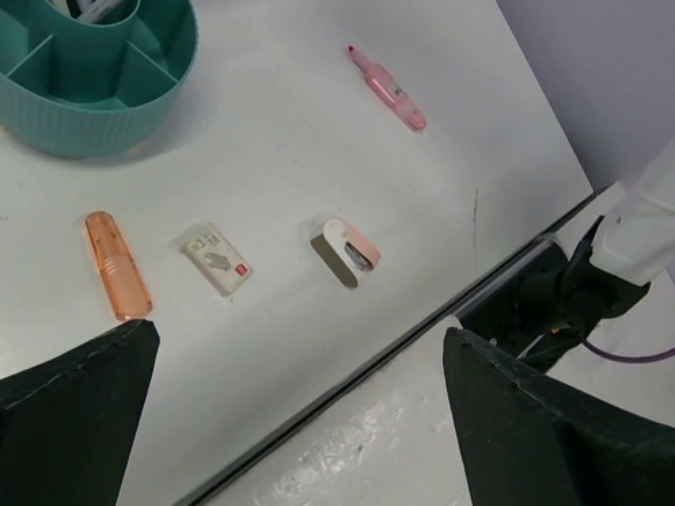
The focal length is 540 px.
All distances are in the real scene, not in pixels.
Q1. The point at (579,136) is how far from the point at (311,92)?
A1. about 447 millimetres

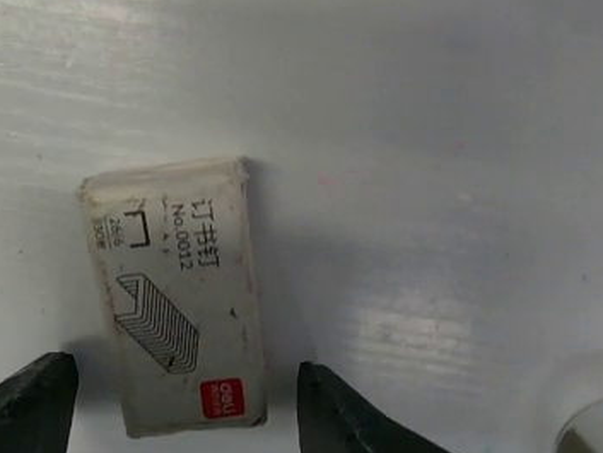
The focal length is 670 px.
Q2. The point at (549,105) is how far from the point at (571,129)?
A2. about 7 millimetres

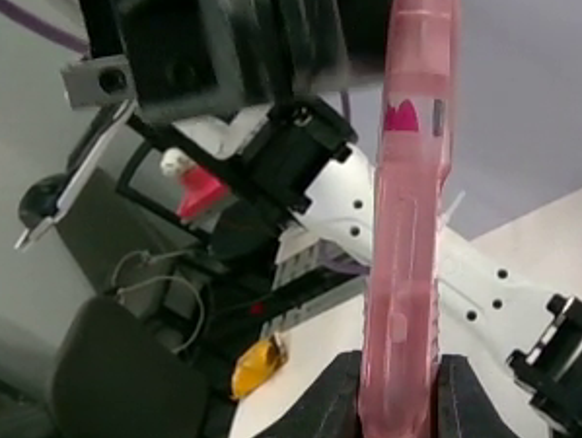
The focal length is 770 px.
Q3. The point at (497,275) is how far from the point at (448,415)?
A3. about 419 millimetres

